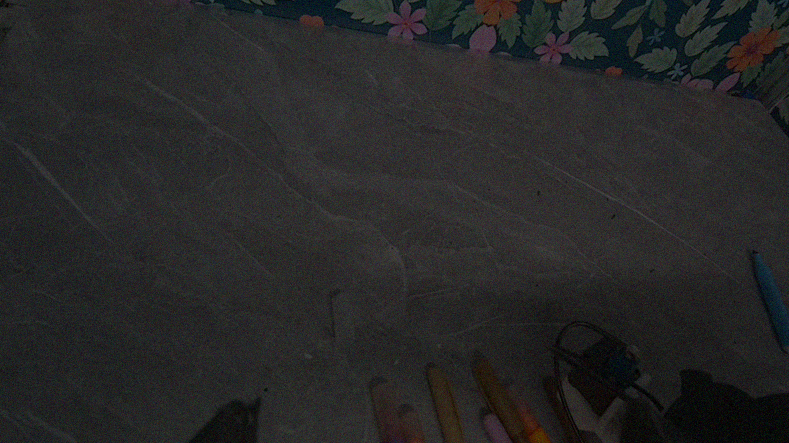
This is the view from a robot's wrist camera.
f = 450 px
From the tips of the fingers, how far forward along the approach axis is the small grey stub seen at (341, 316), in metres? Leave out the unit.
0.220
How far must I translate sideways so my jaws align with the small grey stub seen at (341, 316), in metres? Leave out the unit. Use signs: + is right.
-0.078
